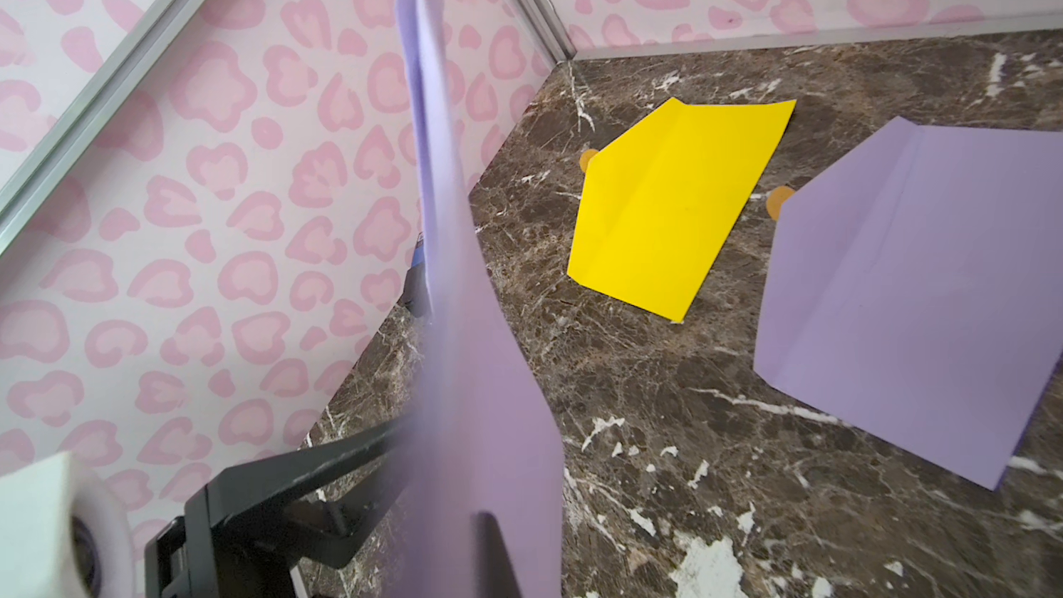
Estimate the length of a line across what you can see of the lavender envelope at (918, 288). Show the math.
True size ≈ 21.7 cm
Opposite edges: (851, 423), (997, 130)
Size in pixels = sqrt((997 - 851)^2 + (423 - 130)^2) = 327 px
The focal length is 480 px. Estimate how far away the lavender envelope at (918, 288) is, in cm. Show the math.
Depth = focal length * true size / size in pixels = 480 * 21.7 / 327 = 31.9 cm
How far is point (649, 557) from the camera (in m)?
0.329
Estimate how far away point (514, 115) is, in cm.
75.6
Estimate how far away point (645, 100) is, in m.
0.561
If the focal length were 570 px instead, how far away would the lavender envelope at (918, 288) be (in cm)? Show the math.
Depth = focal length * true size / size in pixels = 570 * 21.7 / 327 = 37.8 cm
